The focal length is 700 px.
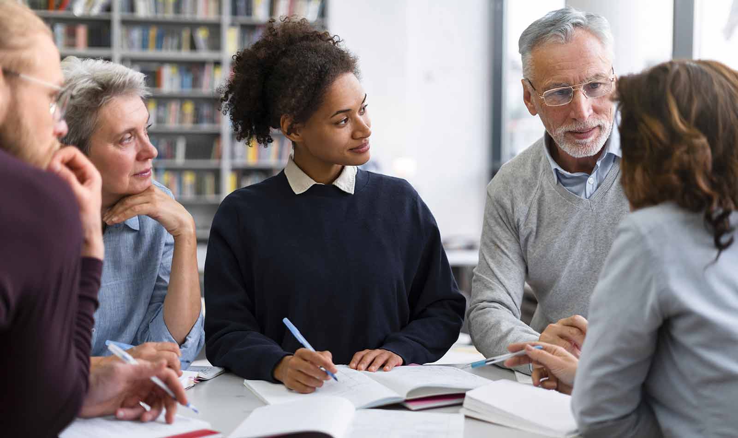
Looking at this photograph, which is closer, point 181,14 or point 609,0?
point 609,0

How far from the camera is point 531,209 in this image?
1.86m

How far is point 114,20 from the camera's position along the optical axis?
21.1ft

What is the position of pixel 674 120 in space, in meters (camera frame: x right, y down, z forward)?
(0.42, -0.14, 0.97)

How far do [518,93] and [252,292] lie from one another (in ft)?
19.4

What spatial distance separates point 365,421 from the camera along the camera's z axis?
1.19m

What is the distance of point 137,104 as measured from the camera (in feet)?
5.65

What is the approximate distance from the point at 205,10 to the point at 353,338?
5535mm

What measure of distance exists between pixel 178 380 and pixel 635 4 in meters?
2.72

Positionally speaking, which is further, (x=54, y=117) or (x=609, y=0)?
(x=609, y=0)

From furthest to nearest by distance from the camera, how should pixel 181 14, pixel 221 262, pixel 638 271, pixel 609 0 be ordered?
pixel 181 14
pixel 609 0
pixel 221 262
pixel 638 271

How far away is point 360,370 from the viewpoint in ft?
4.87

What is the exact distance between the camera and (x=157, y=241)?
1.78 metres

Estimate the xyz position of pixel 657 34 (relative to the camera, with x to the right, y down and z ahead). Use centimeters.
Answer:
(137, -87, 332)

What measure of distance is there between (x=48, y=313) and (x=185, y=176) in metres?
6.01

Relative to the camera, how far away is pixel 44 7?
645 centimetres

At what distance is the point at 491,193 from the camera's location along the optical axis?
1.93 metres

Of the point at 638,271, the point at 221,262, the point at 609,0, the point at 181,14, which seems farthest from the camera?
the point at 181,14

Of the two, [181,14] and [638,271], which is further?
[181,14]

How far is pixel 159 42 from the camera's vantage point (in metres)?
6.54

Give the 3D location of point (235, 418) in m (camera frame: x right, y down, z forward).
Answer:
(-0.24, 0.35, 1.24)

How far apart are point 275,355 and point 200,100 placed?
559cm

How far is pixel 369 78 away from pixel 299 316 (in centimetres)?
565
